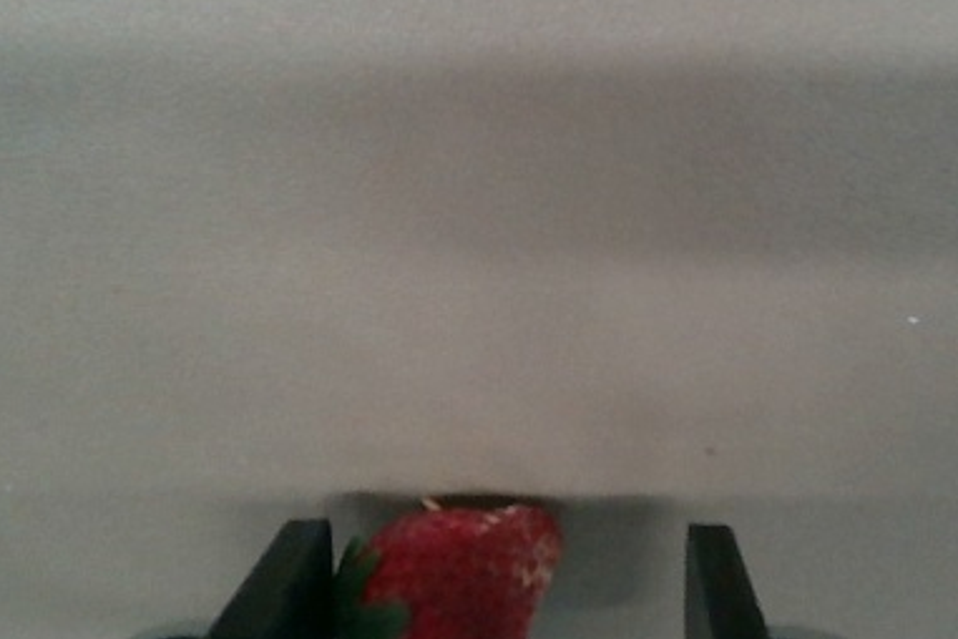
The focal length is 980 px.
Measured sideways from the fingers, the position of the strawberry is 10 millimeters left.
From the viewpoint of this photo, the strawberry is 142 millimeters away.
